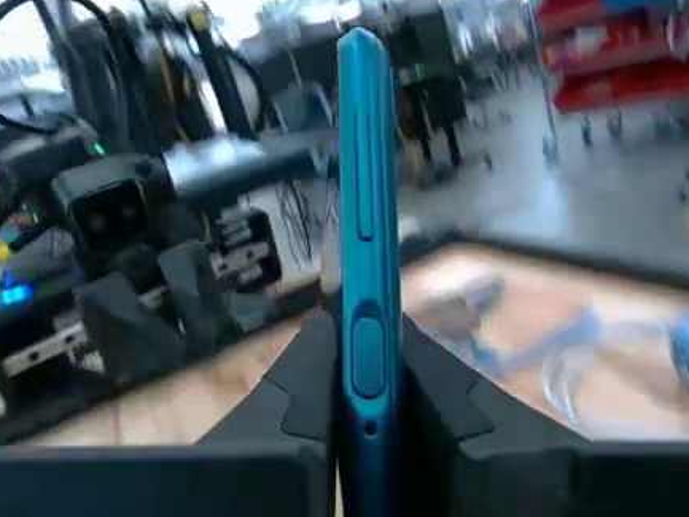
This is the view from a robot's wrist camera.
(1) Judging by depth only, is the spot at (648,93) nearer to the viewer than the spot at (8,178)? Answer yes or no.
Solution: No
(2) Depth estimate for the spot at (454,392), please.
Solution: 0.07 m
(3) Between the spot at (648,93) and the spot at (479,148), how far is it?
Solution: 1.48 m
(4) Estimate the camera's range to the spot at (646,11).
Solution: 3.00 m
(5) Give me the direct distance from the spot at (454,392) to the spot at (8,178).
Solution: 0.37 m
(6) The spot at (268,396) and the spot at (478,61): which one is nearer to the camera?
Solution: The spot at (268,396)
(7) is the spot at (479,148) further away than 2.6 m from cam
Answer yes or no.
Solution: Yes
